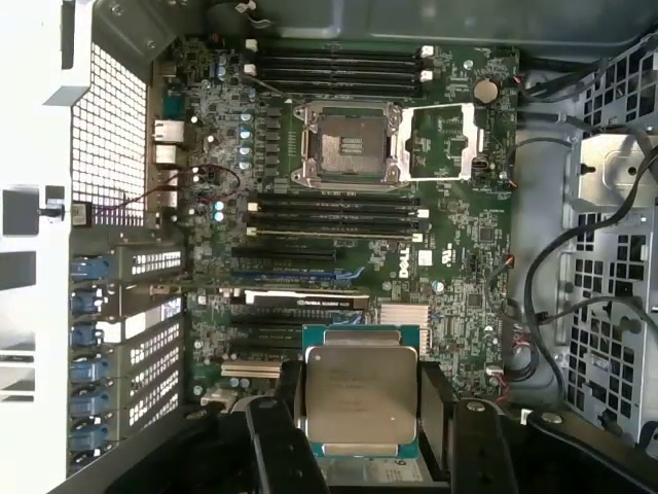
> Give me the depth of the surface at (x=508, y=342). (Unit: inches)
Roughly 14.1 inches.
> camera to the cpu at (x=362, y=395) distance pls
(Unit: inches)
Around 6.1 inches.
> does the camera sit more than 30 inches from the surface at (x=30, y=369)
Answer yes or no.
No.
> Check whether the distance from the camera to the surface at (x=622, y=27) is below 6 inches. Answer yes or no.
No.
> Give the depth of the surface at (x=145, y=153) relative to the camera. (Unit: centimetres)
31.5 centimetres from the camera.
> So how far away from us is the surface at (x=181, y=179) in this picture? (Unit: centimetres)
It's 34.7 centimetres away.
